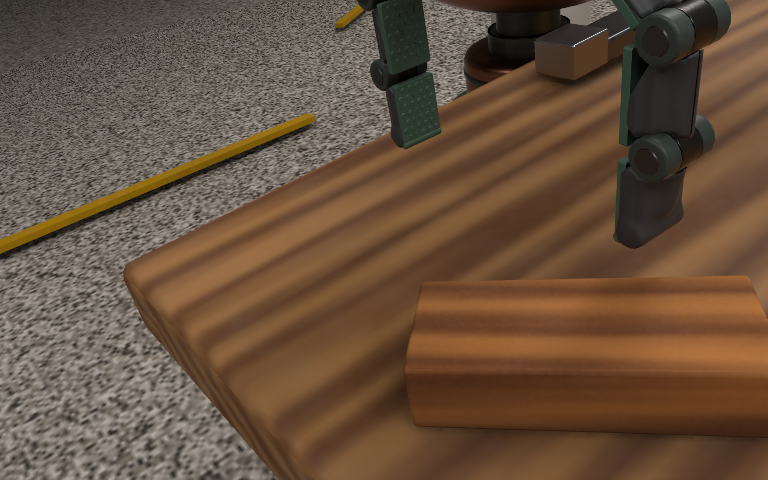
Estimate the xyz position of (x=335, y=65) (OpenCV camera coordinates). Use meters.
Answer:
(-0.234, -0.842, 3.230)

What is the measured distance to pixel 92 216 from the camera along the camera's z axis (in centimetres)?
231.0

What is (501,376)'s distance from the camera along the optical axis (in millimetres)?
222

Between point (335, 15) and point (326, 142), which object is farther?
point (335, 15)

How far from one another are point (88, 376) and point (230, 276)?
1.442 metres

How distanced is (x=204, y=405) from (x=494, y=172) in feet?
4.036

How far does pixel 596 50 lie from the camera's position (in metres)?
0.476

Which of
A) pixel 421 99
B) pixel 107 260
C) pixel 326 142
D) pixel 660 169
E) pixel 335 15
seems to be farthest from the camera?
pixel 335 15

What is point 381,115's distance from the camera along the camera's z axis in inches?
103.63

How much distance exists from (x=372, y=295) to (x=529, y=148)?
158mm

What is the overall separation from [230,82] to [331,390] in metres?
3.204

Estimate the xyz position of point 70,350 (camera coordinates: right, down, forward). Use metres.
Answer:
(-0.798, 0.281, 1.702)

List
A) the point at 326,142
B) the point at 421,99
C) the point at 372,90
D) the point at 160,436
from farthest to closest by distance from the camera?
1. the point at 372,90
2. the point at 326,142
3. the point at 160,436
4. the point at 421,99

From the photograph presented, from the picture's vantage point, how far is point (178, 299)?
33.7cm

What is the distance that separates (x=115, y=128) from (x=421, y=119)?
2.954 meters

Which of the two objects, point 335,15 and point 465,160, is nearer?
point 465,160

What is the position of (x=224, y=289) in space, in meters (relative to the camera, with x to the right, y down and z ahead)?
(-0.080, 0.025, 0.338)

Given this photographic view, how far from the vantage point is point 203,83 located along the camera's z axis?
332.9cm

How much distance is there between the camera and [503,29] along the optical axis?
3.343 feet

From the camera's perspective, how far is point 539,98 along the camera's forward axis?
0.469m

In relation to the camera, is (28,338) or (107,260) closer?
(28,338)

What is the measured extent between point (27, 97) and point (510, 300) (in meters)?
3.990

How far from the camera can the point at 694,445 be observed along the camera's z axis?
0.721ft
